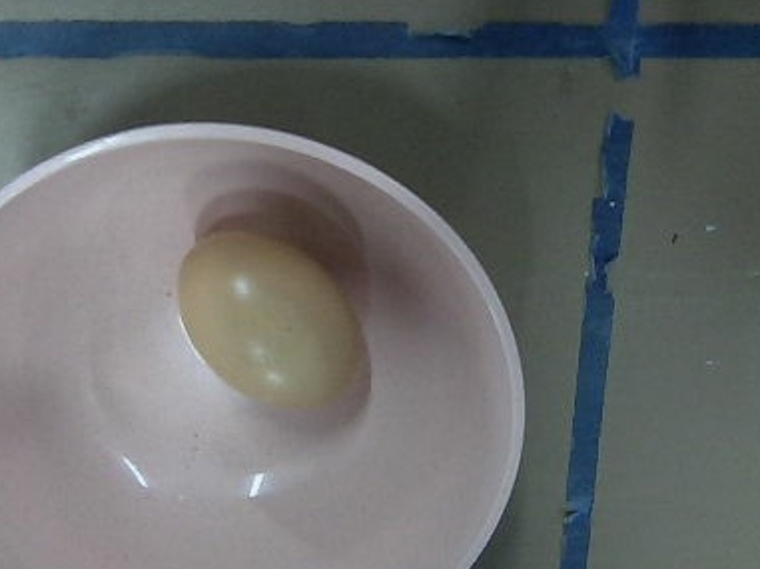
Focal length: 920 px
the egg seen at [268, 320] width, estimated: 0.057 m
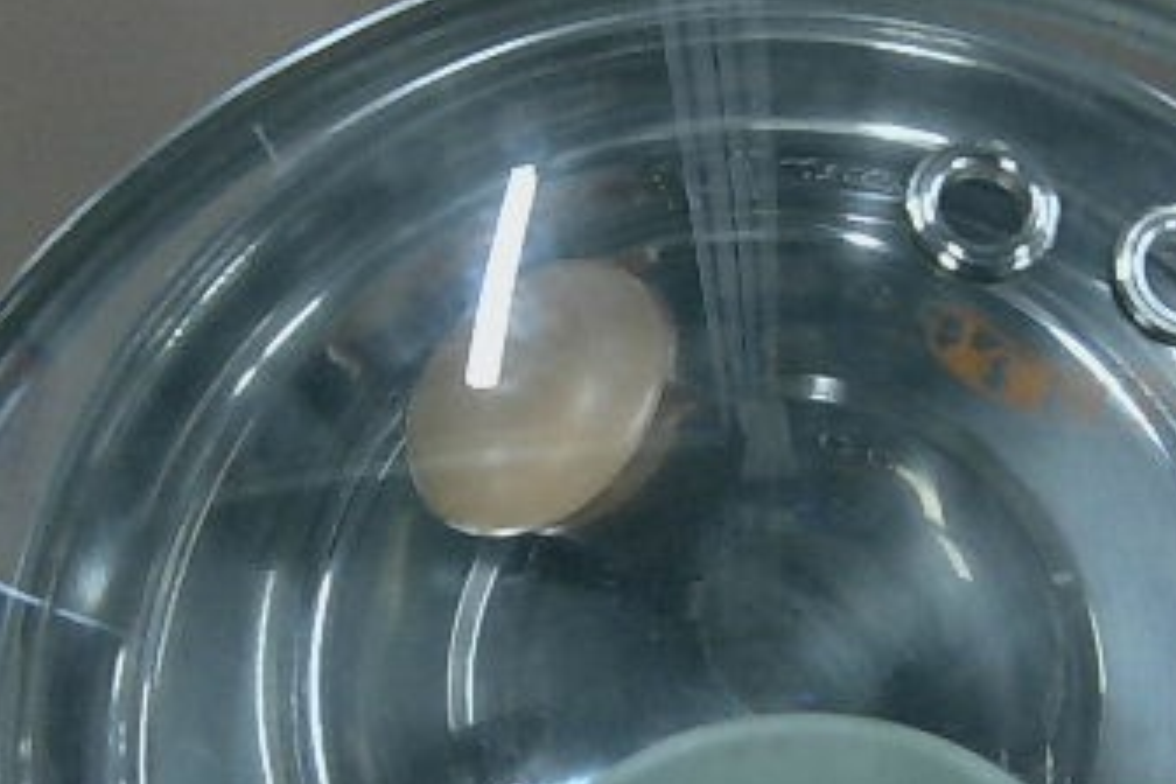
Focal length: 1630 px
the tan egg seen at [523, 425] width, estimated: 0.057 m
